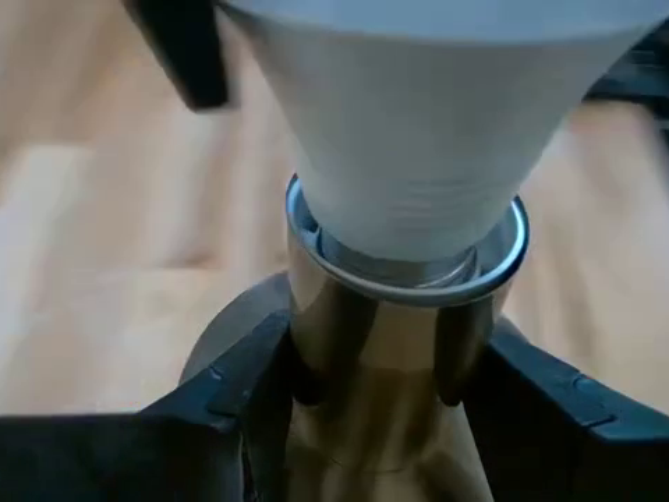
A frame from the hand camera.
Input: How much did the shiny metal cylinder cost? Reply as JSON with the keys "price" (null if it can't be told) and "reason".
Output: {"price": null, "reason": "The photo shows no price, so the cost of the metal cylinder can't be told from it."}
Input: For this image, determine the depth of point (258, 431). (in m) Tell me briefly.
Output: Somewhere near 0.070 m.
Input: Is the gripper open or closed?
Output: The gripper is open, with a gap between its two dark fingers.
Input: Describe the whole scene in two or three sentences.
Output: A white, tapered object that looks like the lower part of a light bulb sits with its narrow end in the open top of a shiny metal cylinder. Dark gripper fingers are on either side of the cylinder. The background is a blurry, light wood-toned surface.
